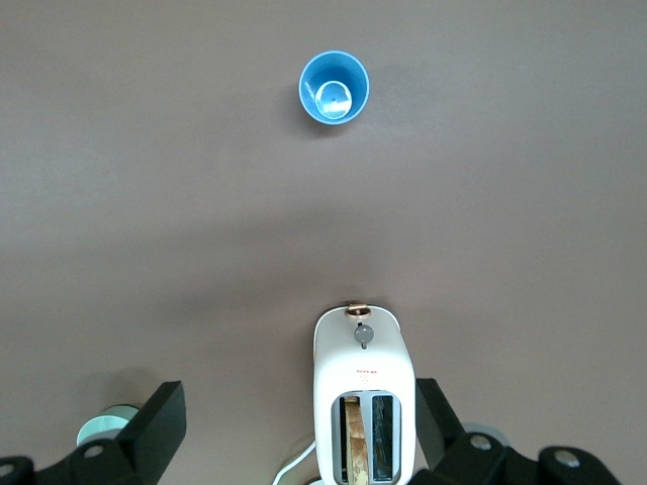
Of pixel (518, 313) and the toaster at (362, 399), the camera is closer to the toaster at (362, 399).
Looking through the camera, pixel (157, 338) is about 65.4 centimetres away.
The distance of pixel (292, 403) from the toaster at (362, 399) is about 19.1 centimetres.
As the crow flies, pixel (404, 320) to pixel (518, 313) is 18.2 centimetres.
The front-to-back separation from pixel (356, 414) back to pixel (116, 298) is 11.1 centimetres.
